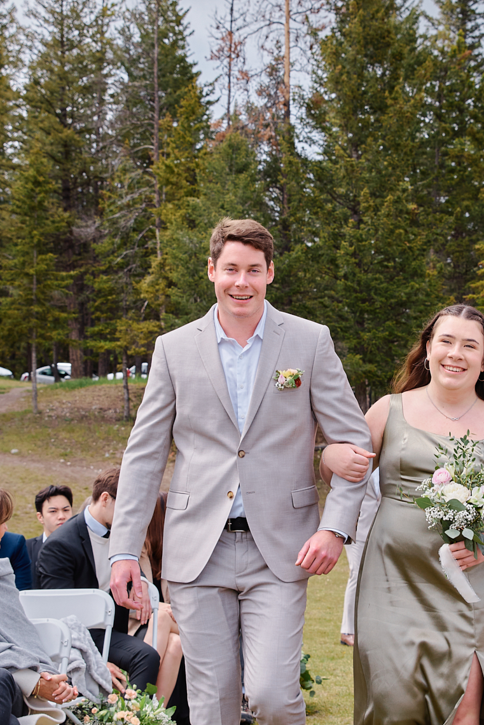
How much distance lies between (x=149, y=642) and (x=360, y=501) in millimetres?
3277

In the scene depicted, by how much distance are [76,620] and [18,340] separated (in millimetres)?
34555

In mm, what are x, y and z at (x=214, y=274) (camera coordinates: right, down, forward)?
(-99, -318, 4600)

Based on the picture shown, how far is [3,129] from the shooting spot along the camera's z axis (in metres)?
48.8

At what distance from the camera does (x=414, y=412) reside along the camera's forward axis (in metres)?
4.82

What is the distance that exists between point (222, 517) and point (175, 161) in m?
33.4

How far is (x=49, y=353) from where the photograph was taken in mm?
43071

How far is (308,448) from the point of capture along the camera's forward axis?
14.6 ft

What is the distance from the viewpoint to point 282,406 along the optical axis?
14.5ft

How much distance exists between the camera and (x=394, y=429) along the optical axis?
4.77 m

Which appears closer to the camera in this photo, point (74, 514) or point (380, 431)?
point (380, 431)

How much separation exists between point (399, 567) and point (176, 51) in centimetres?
3985

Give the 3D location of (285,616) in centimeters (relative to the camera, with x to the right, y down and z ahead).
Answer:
(15, 87, 423)

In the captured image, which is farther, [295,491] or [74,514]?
[74,514]

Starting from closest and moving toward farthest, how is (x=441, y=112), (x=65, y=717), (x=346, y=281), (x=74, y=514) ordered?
(x=65, y=717) < (x=74, y=514) < (x=346, y=281) < (x=441, y=112)

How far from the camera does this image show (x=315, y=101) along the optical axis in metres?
32.6

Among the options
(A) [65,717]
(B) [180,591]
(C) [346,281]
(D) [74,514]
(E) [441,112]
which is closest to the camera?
(B) [180,591]

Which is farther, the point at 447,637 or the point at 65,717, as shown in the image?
the point at 65,717

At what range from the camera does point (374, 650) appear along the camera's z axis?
4.45 metres

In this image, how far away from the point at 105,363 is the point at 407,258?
79.7 ft

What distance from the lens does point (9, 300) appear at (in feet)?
125

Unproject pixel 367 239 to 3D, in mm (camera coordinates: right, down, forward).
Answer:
(2946, -2847, 29188)

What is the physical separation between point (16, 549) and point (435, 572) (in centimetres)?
413
